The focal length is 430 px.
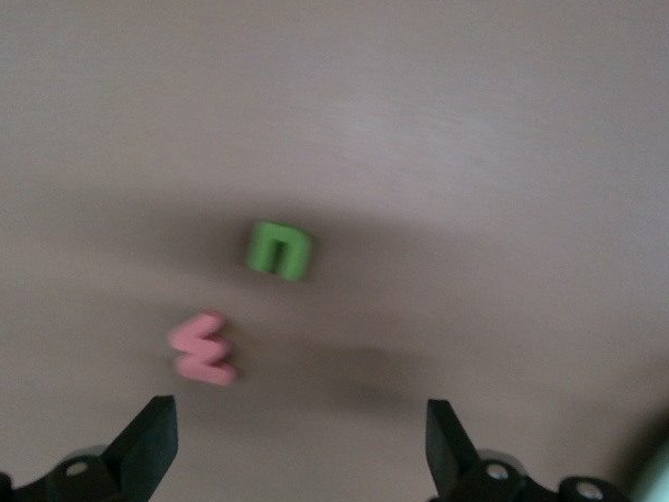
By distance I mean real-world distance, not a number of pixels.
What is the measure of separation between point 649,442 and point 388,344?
5.47 inches

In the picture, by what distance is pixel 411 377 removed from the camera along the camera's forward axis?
0.211 meters

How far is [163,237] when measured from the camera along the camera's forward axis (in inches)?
8.11

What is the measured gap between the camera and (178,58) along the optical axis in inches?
7.65

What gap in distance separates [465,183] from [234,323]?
0.130 meters

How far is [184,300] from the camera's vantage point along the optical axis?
0.689 feet

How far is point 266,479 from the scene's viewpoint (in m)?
0.221

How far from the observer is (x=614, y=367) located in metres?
0.205

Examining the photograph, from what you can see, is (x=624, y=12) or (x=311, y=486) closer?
(x=624, y=12)

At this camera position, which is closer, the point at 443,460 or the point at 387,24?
the point at 443,460

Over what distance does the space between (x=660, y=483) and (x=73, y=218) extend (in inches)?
11.83

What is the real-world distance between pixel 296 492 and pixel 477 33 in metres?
0.242

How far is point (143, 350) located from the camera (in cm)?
21.4

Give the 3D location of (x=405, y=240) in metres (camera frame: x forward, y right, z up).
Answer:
(0.202, 0.034, 0.005)

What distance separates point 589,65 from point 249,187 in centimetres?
16.2

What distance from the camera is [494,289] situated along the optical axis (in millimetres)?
203

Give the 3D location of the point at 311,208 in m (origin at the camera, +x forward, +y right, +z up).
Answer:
(0.201, -0.011, 0.020)

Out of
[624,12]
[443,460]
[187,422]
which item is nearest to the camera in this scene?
[443,460]

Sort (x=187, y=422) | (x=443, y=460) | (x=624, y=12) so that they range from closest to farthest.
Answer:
(x=443, y=460) < (x=624, y=12) < (x=187, y=422)

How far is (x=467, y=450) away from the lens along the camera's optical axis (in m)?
0.115

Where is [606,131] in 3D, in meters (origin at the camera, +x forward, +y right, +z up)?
(0.191, 0.123, 0.054)

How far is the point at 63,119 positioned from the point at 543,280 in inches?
9.47
